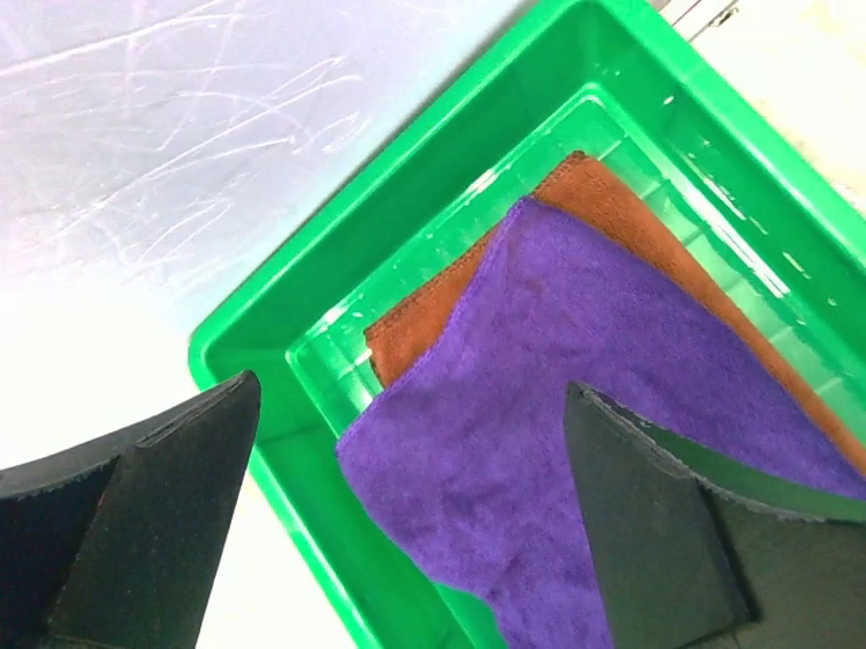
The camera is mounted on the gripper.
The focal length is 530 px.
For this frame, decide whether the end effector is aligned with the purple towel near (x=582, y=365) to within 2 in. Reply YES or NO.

NO

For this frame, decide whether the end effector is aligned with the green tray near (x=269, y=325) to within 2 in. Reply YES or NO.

NO

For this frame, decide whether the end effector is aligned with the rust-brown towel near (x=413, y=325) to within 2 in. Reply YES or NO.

NO

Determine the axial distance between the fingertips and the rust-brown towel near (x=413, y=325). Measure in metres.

approx. 0.084 m

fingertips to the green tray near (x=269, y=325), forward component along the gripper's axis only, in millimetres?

approx. 90 mm

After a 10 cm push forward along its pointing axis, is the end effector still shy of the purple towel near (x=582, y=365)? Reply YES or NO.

NO

